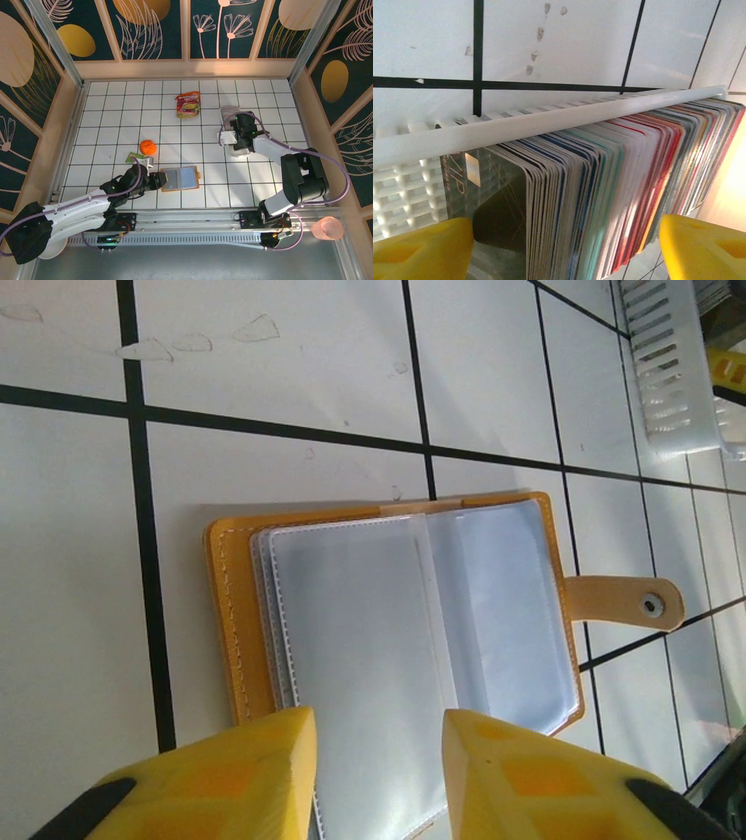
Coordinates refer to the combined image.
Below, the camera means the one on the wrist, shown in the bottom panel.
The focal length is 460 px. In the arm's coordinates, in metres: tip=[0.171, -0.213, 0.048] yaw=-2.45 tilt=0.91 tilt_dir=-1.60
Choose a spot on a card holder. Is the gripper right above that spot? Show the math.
Card holder: at (397, 630)
Where the gripper would land: (299, 713)
Offset right in the image ≈ 0.033 m
Offset up in the image ≈ 0.022 m
Image right, in the arm's axes = (cos(yaw), sin(yaw)) = (cos(-2.45), sin(-2.45)) = (-0.770, -0.638)
Image up, in the arm's axes = (-sin(yaw), cos(yaw)) = (0.638, -0.770)
Move = offset right * image right + offset up * image up = 0.033 * (-0.770, -0.638) + 0.022 * (0.638, -0.770) = (-0.011, -0.038) m
Goal = tip + move = (0.171, -0.213) + (-0.011, -0.038) = (0.160, -0.251) m
Distance to move = sqrt((-0.011)^2 + (-0.038)^2) = 0.040 m
Lined up (within 0.02 m)? 0.040 >= 0.02, so no
